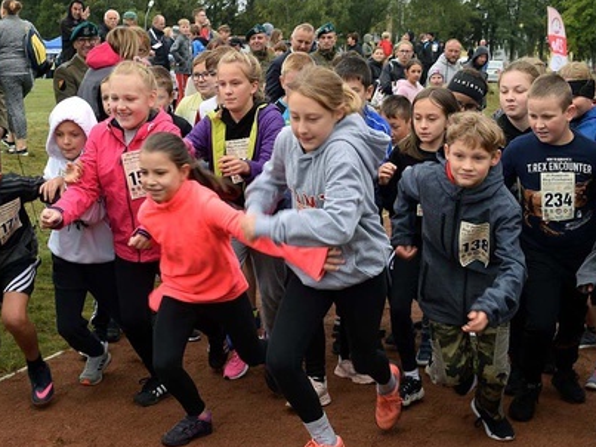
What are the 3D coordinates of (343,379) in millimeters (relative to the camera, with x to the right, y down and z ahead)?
(292, 997, 6121)

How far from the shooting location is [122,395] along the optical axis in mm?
5825

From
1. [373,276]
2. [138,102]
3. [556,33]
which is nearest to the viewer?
[373,276]

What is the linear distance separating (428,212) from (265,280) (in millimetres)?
1212

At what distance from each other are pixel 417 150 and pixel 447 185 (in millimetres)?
1095

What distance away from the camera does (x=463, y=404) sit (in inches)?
223

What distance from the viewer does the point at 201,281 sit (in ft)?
15.9

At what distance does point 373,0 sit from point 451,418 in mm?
76089

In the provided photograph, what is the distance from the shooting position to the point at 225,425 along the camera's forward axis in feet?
17.5

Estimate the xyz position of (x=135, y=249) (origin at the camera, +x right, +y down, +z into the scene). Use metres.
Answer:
(-0.94, 0.15, 5.48)

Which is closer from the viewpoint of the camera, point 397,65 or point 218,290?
point 218,290

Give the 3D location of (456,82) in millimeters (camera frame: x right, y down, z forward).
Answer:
(1134, -1014, 6893)

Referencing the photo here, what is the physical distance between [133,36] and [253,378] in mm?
3006

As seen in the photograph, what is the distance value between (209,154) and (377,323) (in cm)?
189

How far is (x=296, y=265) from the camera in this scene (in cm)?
436

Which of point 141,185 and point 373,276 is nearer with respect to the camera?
point 373,276

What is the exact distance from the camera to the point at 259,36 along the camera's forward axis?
12.5 metres

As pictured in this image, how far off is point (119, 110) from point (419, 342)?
9.21ft

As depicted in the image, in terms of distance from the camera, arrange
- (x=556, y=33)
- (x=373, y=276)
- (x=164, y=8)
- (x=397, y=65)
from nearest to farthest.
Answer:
(x=373, y=276) < (x=397, y=65) < (x=556, y=33) < (x=164, y=8)

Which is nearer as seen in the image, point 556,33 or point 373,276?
point 373,276

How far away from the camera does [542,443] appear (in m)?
5.07

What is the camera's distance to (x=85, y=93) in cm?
747

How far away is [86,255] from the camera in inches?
225
